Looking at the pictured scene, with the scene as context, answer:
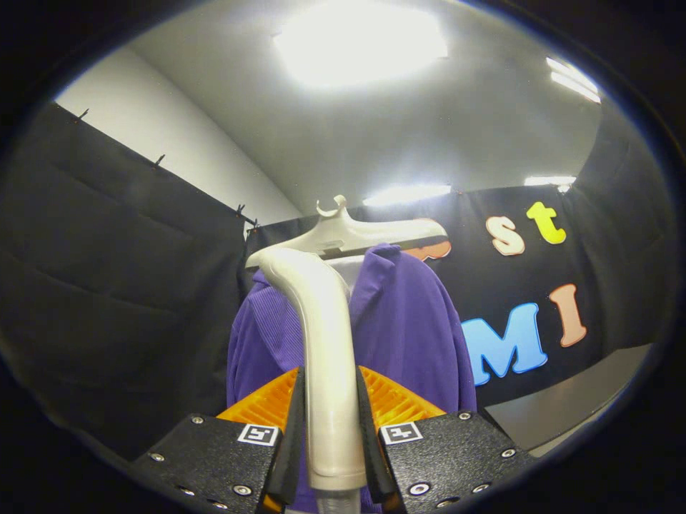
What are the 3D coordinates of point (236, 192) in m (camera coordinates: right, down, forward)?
(-0.941, -0.674, 1.868)

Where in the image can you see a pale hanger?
(365,235)

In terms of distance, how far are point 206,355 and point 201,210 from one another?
76.7 centimetres

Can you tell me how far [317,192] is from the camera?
9.787ft

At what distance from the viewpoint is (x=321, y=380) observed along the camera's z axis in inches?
4.17

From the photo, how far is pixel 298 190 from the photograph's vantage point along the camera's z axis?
2.93 m

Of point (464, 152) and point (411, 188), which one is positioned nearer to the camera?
point (464, 152)

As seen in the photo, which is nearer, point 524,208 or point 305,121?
point 524,208

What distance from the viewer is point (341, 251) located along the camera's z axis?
1.253 feet

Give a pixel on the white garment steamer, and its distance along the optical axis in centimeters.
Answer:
[324, 343], 12.2 centimeters

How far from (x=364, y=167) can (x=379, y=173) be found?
20.6cm

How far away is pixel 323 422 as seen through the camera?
0.285 feet

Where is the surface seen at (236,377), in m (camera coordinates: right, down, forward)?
(-0.154, 0.202, 0.275)

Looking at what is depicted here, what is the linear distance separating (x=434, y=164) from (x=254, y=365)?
2799mm

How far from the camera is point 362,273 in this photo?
31.5 cm

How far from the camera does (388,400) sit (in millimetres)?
92

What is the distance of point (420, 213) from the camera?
42.63 inches

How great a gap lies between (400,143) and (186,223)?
7.136 ft

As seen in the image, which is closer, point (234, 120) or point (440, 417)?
point (440, 417)

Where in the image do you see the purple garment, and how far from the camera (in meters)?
[415, 335], 0.262 meters
